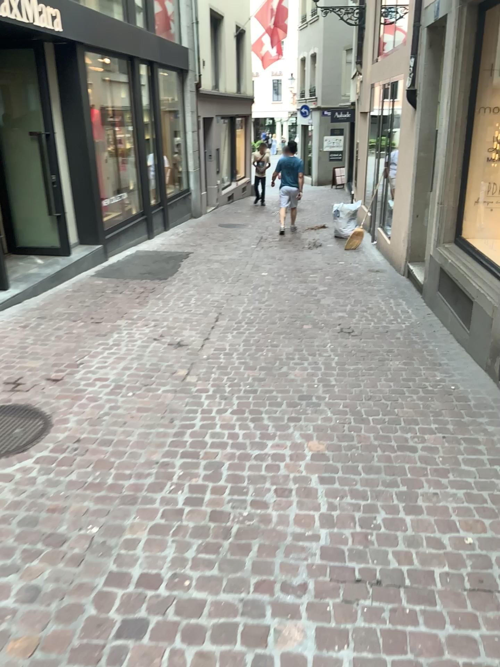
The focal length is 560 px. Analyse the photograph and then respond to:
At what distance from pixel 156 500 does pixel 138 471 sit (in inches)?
11.2

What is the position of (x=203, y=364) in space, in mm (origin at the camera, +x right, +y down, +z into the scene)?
(-350, 295, 4266)

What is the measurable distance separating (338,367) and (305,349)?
47 centimetres

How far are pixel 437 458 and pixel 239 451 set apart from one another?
3.38 ft

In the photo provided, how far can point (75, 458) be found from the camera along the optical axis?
2.96 meters

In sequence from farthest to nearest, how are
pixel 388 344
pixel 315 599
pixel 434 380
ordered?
1. pixel 388 344
2. pixel 434 380
3. pixel 315 599

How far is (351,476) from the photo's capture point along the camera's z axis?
8.96 feet

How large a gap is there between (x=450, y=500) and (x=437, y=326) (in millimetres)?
2599

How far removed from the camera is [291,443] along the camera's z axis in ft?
10.1

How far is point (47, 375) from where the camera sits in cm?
402

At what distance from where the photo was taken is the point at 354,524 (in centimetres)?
239

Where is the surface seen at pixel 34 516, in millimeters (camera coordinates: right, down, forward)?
(-960, 846, 2488)

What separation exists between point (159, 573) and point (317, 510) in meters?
0.75

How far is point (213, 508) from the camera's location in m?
2.52

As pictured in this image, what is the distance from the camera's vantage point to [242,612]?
1.95 m

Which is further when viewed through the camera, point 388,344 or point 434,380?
point 388,344

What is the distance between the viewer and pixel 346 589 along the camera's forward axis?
6.70 feet

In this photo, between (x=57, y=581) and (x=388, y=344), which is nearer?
(x=57, y=581)

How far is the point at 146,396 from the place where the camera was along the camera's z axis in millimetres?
3732

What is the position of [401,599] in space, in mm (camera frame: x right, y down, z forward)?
(541, 971, 1984)

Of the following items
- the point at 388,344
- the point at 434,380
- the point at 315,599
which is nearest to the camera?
the point at 315,599

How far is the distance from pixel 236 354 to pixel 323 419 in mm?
1292
